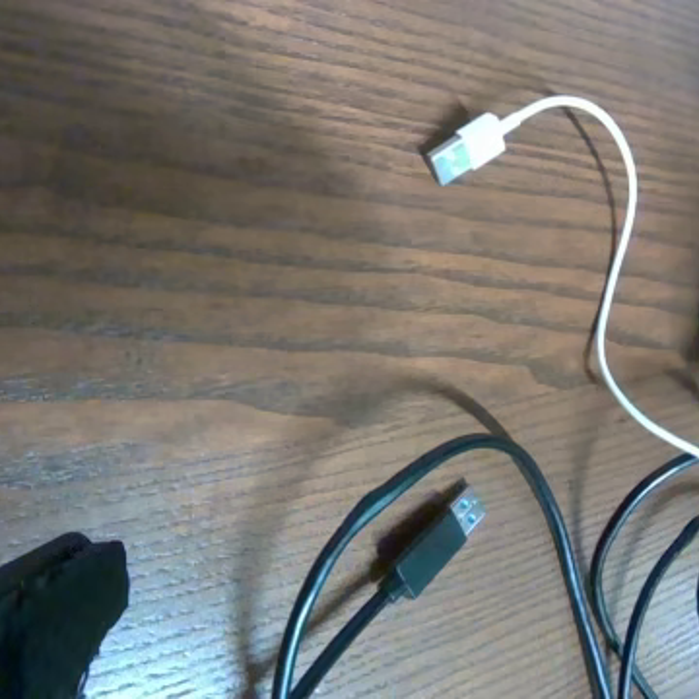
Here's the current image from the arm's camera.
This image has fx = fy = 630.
**Question:** The gripper needs to line up with the black USB plug at (439, 542); what side-to-side move does that take?
**Answer:** 8 mm right

**Question:** Suppose you drive the end effector forward by 180 mm. Would you still come up short of the black USB plug at (439, 542)?
a: No
b: Yes
**Answer:** a

